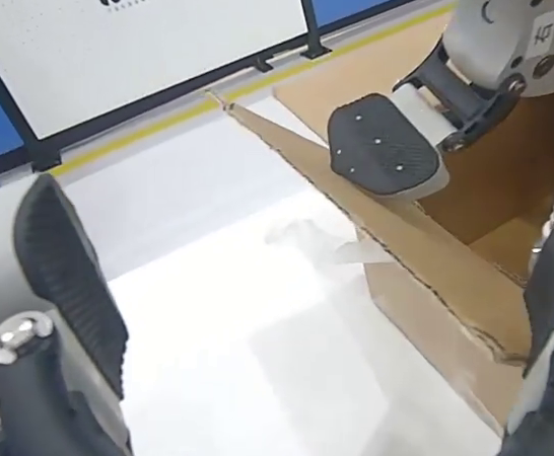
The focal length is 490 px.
1. How much distance separates the camera from pixel (314,205)? Spell it out.
fifty-seven centimetres
2. Which one's nearer, pixel (255,384) or pixel (124,128)?
pixel (255,384)
3. what depth is pixel (77,13) at
Spell it out.
two hundred eleven centimetres
4. please estimate depth for pixel (403,363)
Spell it out.
thirty-nine centimetres
